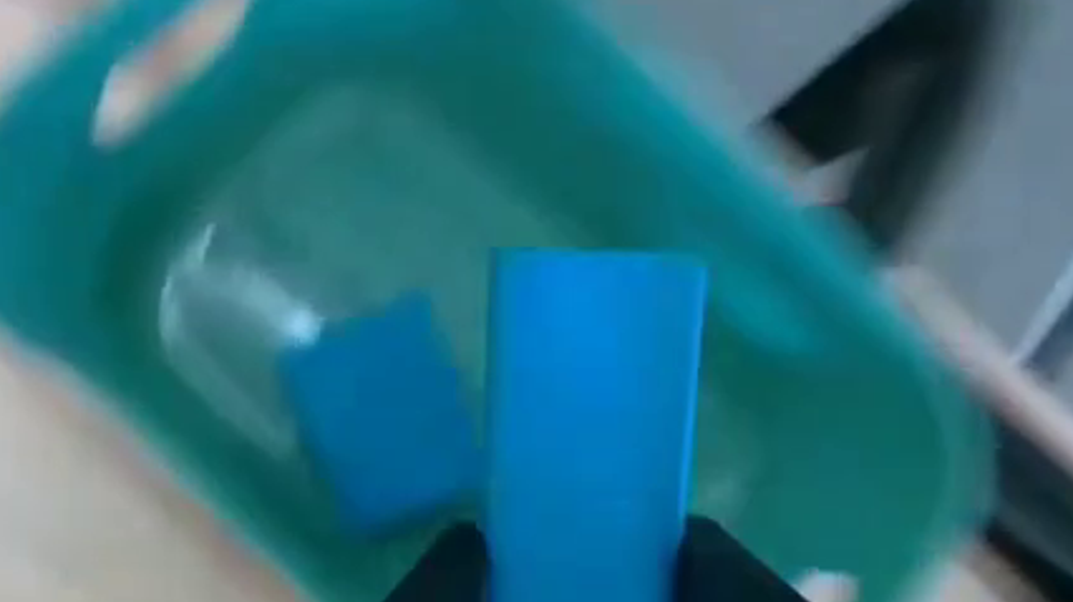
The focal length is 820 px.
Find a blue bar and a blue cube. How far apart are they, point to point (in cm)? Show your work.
Blue bar: at (595, 419), depth ≈ 9.3 cm
Blue cube: at (384, 414), depth ≈ 15.8 cm
Gap in the image plane ≈ 3.0 cm
Depth gap = 15.8 - 9.3 = 6.5 cm
Total distance = √(gap in the image plane² + depth gap²) = √(3.0² + 6.5²) = 7.2 cm
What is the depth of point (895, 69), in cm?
18.9
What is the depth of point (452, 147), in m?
0.182
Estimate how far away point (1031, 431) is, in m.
0.195
